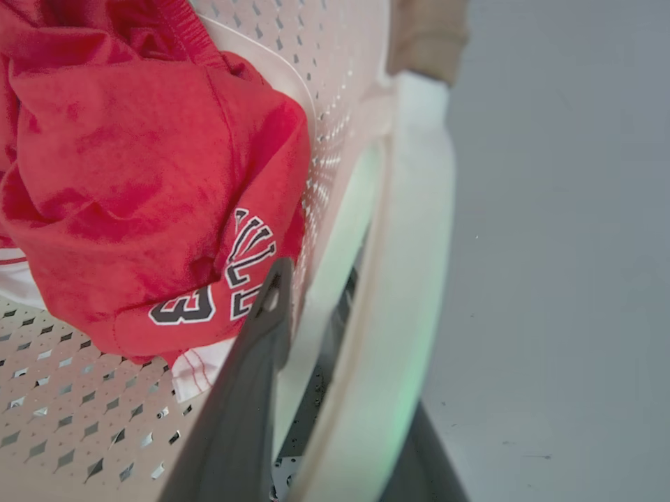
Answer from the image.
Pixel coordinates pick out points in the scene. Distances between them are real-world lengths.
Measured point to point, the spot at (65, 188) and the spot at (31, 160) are 19 mm apart.
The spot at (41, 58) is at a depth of 146 mm.
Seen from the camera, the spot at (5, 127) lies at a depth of 146 mm.
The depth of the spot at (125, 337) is 155 mm.
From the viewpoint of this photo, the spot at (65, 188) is 142 mm away.
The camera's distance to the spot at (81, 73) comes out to 143 mm.
